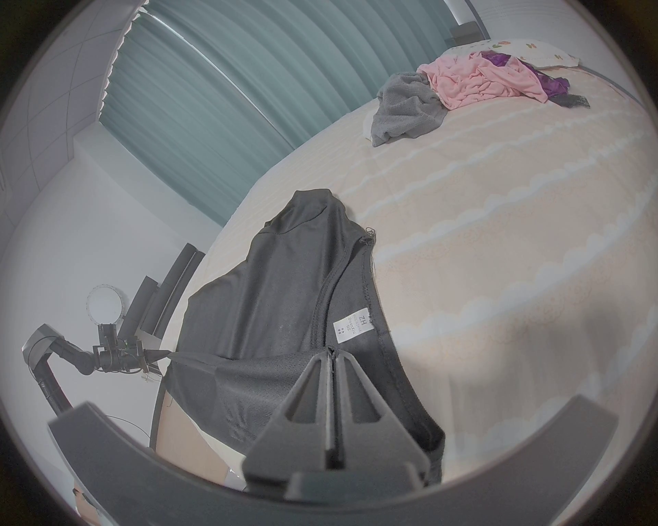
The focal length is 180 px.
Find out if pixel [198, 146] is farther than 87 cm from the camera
yes
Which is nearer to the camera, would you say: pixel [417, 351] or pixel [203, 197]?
That would be pixel [417, 351].
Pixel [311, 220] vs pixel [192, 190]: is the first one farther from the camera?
no
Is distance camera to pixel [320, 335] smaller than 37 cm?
yes
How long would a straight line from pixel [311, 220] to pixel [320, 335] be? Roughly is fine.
They're about 19 cm apart.
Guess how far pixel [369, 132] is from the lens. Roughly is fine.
Looks like 33 cm.
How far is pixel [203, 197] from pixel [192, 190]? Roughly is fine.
approx 17 cm
